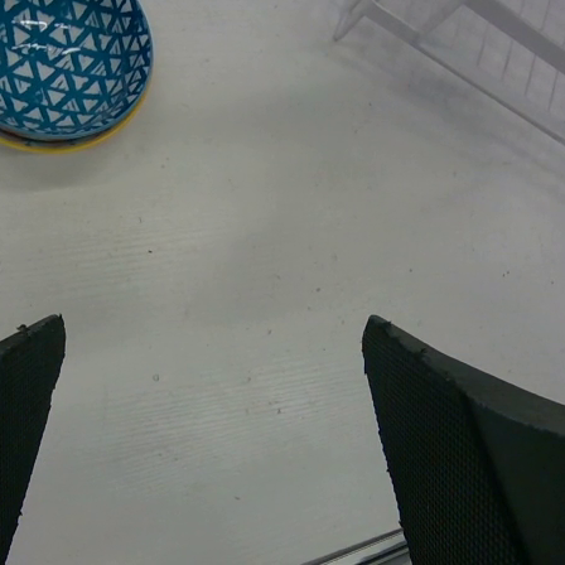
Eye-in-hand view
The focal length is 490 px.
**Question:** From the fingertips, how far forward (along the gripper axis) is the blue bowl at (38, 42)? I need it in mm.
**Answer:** 232 millimeters

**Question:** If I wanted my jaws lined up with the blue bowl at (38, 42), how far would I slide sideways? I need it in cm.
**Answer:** 11.5 centimeters to the left

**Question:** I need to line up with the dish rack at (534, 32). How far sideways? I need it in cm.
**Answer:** 20.7 centimeters to the right

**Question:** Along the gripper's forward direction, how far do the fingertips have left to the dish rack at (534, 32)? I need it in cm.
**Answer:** 24.7 centimeters

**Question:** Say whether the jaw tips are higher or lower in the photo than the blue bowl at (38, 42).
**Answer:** lower

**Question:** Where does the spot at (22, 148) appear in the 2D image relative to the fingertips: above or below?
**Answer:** above

